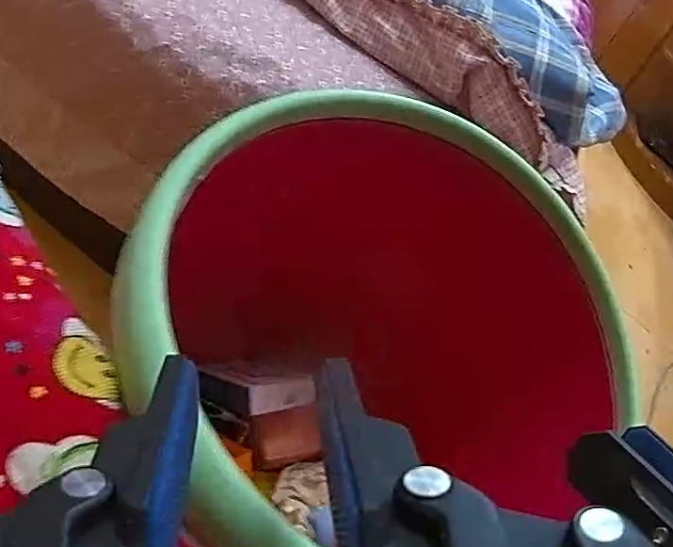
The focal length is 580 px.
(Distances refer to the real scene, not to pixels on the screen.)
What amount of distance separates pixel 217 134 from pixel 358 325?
0.603 feet

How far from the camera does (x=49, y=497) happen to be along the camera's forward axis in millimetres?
69

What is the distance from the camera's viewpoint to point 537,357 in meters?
0.31

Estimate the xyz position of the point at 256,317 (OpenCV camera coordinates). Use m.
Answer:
(-0.048, 0.027, 0.345)

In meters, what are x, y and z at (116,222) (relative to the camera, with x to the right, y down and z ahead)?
(-0.264, -0.059, 0.658)

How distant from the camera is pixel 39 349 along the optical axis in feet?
0.52

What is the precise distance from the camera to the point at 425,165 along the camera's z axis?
0.976ft

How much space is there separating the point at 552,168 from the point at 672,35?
2.01 metres

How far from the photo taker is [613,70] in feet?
7.25

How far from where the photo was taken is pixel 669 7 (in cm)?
193.3

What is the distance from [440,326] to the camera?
1.158ft

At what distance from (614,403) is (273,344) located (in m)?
0.21

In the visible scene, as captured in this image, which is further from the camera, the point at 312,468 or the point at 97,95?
the point at 97,95

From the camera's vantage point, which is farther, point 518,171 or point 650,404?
point 650,404

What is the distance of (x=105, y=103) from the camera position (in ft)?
1.87

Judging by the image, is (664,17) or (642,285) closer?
(642,285)

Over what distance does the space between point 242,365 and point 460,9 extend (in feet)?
1.34

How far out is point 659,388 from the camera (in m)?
1.31

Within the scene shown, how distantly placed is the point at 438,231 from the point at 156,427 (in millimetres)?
250

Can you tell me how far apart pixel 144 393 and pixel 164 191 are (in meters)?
0.07

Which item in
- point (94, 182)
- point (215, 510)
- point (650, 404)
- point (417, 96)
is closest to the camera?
point (215, 510)

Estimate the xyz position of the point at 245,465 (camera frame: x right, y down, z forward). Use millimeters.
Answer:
(-58, 128, 365)

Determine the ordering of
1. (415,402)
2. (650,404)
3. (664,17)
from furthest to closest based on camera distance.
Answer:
(664,17)
(650,404)
(415,402)
